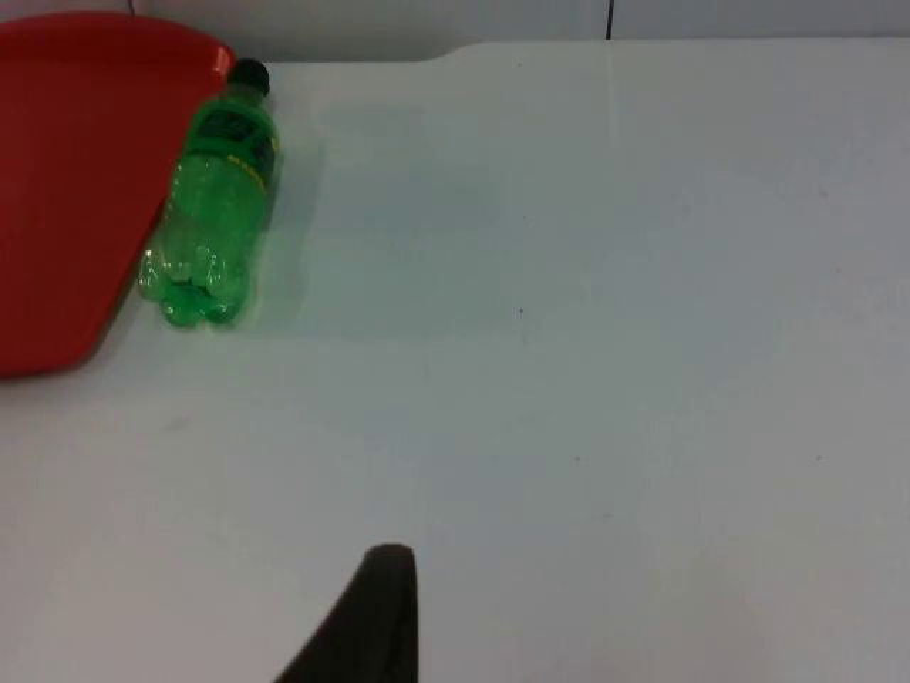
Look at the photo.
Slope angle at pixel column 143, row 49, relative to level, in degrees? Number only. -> 66
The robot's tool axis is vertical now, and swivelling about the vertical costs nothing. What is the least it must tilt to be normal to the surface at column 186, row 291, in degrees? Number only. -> 85
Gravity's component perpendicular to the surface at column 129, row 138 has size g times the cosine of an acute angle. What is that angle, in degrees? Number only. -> 1
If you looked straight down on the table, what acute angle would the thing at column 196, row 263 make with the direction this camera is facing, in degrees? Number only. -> 8
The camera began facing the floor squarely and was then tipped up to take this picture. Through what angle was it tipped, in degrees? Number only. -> 42
